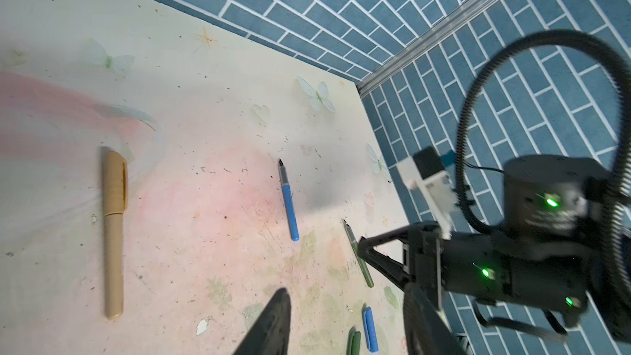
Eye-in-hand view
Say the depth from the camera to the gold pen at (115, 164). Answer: Approx. 24.4cm.
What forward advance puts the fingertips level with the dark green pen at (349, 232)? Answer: Approx. 29.9cm.
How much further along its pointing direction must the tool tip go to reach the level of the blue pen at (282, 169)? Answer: Approx. 29.1cm.
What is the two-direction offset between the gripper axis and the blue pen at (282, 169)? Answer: Left by 9.9cm, then down by 11.8cm.
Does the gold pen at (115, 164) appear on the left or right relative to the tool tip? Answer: Left.
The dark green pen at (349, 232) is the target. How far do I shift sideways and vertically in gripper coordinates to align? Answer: Right by 1.1cm, then down by 25.2cm.
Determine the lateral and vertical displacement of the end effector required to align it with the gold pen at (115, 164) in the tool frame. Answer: Left by 22.2cm, then down by 3.1cm.
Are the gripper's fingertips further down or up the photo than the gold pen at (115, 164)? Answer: Down.
